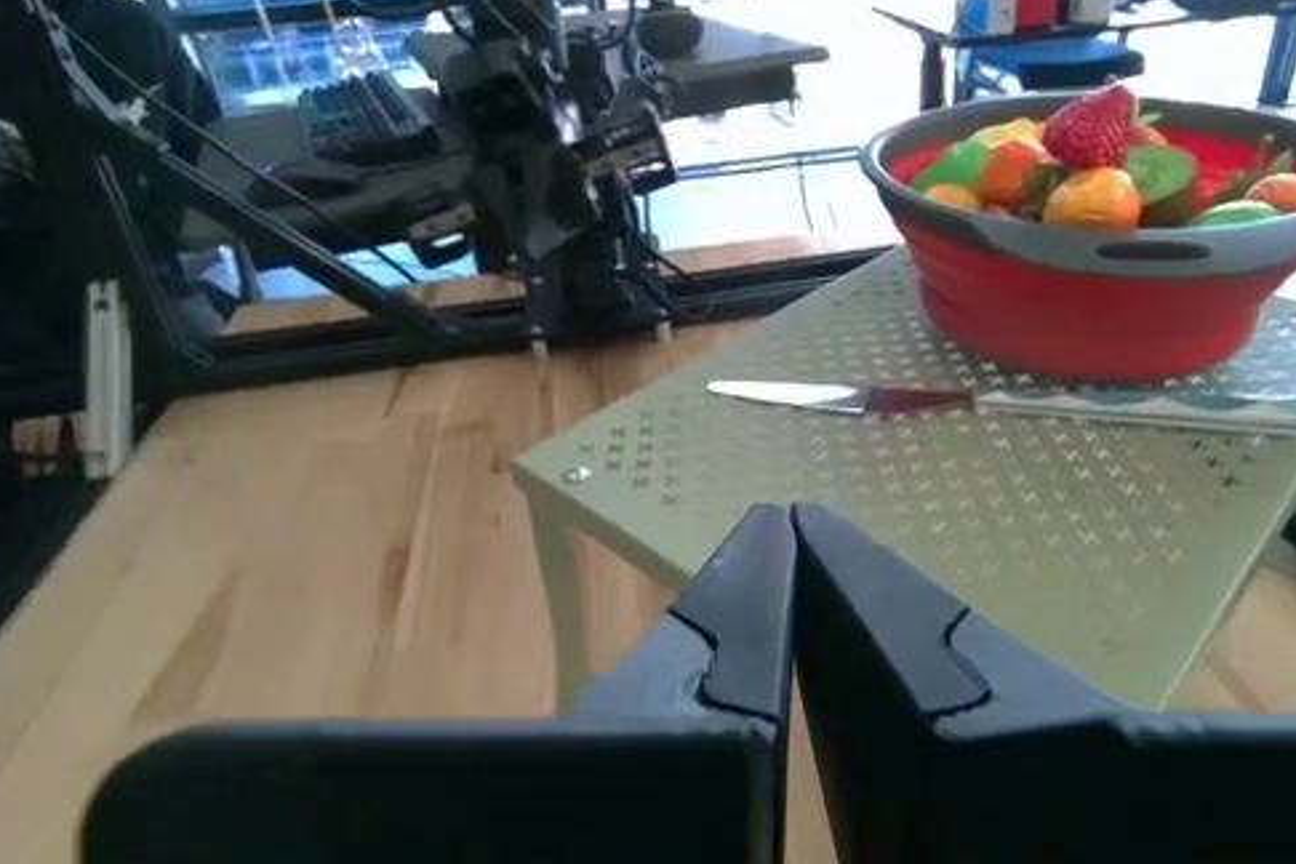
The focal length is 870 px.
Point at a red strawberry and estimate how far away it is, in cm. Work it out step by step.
Position in the image: (1089, 129)
Opposite edges: (1055, 153), (1134, 114)
Apparent span = √((1134 - 1055)² + (153 - 114)²) = 88 px
Physical span ≈ 3.1 cm
Distance from the camera = focal length · physical span / apparent span = 870 · 3.1 / 88 = 30.6 cm
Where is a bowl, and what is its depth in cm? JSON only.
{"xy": [1084, 305], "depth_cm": 30.7}
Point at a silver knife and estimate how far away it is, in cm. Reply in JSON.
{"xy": [1209, 412], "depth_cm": 31.7}
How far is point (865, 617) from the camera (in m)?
0.073
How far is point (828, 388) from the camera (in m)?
0.364
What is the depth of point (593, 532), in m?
0.307
